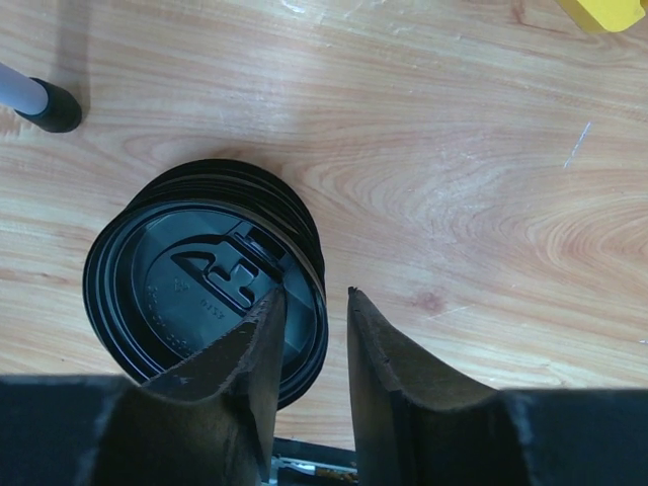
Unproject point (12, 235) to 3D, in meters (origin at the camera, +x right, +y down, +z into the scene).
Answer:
(-0.161, -0.004, 0.223)

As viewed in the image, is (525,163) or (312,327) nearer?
(312,327)

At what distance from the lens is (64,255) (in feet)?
0.745

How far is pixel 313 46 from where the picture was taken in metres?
0.190

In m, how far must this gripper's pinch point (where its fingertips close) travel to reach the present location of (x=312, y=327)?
0.017

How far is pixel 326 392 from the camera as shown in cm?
26.2

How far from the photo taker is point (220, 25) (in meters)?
0.186

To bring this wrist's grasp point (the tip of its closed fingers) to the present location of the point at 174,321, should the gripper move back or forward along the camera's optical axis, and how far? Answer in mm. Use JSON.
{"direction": "forward", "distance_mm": 25}

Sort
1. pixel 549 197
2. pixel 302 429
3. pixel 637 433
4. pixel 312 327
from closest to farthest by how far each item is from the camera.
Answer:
pixel 637 433 → pixel 312 327 → pixel 549 197 → pixel 302 429

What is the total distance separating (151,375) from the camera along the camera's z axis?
17.5cm

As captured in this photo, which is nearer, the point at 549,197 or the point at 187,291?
the point at 187,291

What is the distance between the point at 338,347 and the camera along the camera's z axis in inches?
9.80

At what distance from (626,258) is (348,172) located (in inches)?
6.02

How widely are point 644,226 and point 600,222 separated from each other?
2.3cm

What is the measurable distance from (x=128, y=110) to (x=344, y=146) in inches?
3.98

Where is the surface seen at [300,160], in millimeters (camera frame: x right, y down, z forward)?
(-11, -39, 209)

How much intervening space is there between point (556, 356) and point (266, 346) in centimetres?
21.8

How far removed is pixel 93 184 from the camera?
213 mm

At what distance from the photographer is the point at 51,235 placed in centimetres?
22.3

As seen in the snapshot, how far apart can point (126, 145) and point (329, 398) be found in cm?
18.0

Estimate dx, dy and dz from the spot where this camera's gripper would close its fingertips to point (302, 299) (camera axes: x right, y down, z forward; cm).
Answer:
(-0.5, 0.2, 1.0)

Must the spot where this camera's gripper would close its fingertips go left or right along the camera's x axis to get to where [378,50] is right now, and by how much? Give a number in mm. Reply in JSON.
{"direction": "right", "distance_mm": 26}

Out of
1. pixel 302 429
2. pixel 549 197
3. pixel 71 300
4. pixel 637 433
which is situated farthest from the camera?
pixel 302 429

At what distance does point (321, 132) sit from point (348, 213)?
4.2 cm

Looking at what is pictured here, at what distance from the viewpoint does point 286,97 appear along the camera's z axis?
7.79 inches

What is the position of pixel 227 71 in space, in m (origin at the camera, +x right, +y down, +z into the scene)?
(-0.043, -0.076, 0.194)
